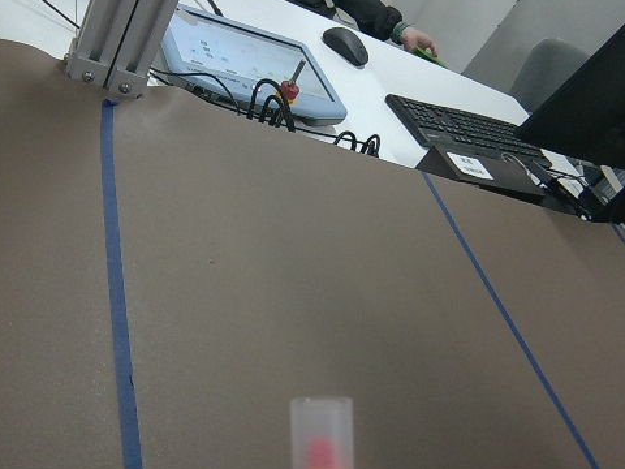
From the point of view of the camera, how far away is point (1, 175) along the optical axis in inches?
15.62

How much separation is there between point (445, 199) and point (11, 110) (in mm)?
481

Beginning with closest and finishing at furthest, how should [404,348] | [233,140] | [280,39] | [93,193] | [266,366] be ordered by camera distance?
[266,366] → [93,193] → [404,348] → [233,140] → [280,39]

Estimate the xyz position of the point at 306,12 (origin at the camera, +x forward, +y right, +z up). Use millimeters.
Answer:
(1287, -13, 477)

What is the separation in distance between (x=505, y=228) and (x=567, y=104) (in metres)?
0.263

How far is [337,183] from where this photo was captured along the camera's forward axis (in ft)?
2.048

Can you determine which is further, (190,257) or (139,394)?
(190,257)

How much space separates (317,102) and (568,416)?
0.555m

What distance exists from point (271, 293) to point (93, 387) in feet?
0.525

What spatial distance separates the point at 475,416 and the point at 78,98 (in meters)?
0.411

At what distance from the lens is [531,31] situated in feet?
7.114

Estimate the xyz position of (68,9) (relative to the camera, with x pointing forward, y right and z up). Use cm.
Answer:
(80.0, -33.2, 30.6)

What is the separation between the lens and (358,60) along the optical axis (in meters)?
1.195

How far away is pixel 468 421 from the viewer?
1.548 ft

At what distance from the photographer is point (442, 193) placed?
735 mm

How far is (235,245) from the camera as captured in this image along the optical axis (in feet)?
1.550

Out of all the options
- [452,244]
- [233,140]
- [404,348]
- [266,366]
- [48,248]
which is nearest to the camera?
[48,248]

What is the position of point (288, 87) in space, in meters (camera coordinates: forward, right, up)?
(0.851, -0.034, 0.208)

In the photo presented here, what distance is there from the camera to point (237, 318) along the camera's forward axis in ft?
1.377

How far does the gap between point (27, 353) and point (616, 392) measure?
552 millimetres

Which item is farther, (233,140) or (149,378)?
(233,140)

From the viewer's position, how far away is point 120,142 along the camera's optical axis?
1.592 feet

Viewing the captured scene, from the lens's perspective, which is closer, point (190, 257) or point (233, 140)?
point (190, 257)
